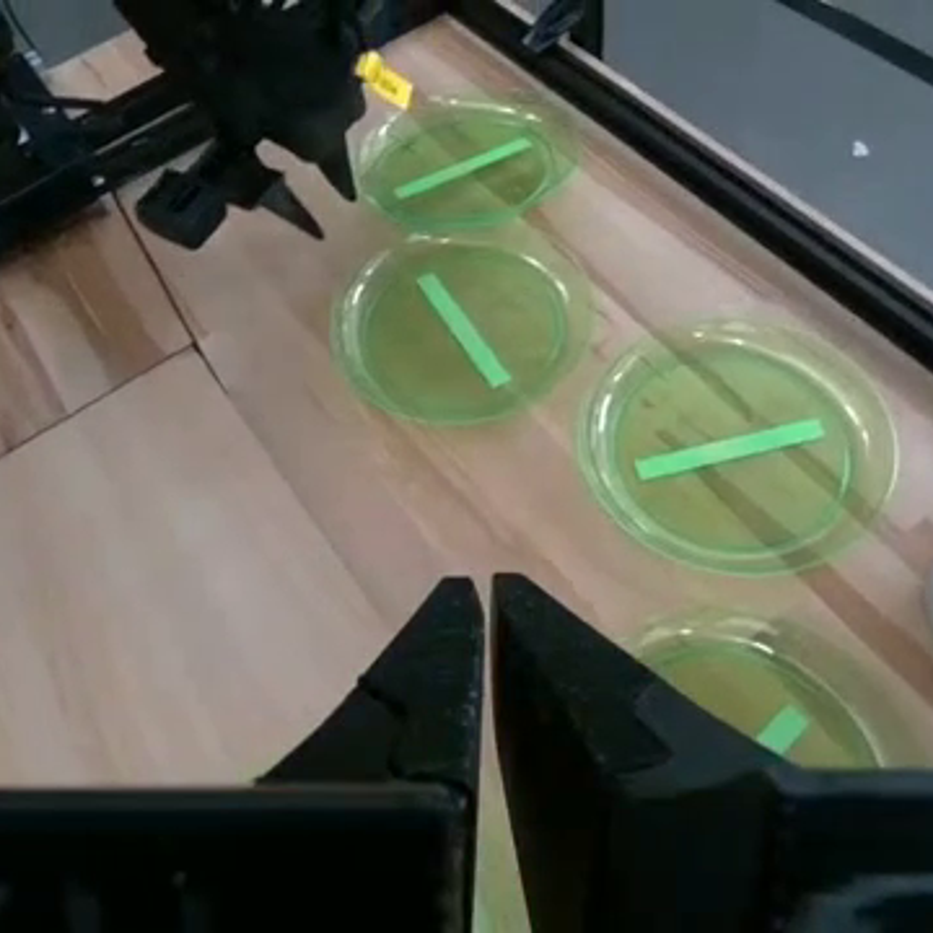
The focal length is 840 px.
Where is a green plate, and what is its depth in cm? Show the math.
Location: (734, 431)
Endpoints: (579, 448), (895, 448)
Apparent span = 895 - 579 = 316 px
Actual span ≈ 16.1 cm
Distance from the camera = focal length · actual span / apparent span = 840 · 16.1 / 316 = 42.8 cm
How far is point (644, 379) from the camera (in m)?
0.477
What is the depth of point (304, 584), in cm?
39.6
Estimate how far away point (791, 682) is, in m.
0.383
